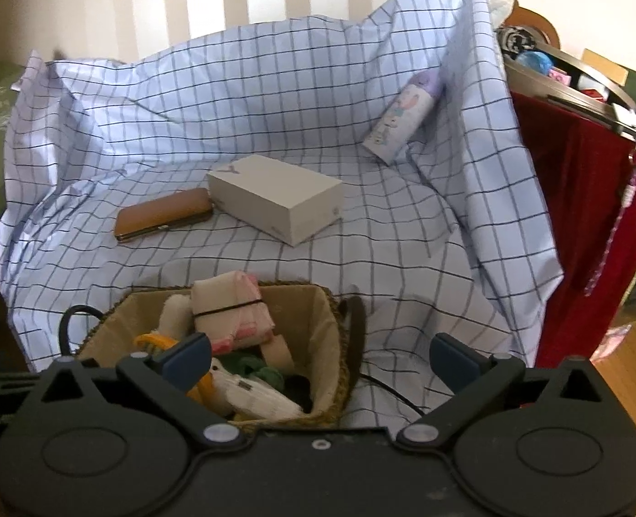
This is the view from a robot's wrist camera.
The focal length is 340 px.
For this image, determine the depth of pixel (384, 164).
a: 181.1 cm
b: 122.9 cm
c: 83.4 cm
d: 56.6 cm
d
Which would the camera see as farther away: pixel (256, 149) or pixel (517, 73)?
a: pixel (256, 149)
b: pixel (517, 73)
a
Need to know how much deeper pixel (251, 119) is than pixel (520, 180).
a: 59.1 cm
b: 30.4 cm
b
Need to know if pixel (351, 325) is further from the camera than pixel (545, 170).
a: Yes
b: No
b
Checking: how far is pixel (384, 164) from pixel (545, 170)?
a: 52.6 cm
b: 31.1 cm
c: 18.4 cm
b
